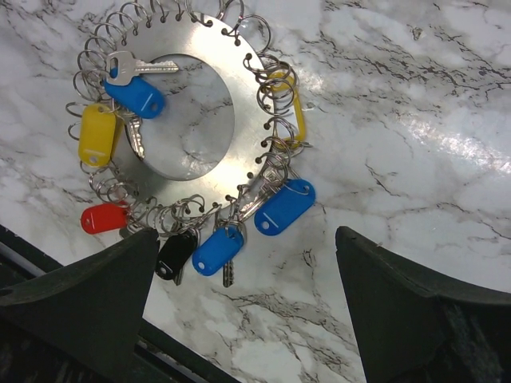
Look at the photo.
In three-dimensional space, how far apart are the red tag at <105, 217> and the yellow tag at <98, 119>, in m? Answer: Just about 0.077 m.
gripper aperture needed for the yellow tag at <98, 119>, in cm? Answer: roughly 2.3 cm
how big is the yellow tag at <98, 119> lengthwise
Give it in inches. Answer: I make the yellow tag at <98, 119> about 1.8 in.
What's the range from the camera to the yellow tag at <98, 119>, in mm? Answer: It's roughly 221 mm from the lens.
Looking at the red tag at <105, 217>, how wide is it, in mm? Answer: My estimate is 21 mm.
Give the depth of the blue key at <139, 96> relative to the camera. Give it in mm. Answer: I'd say 215 mm.
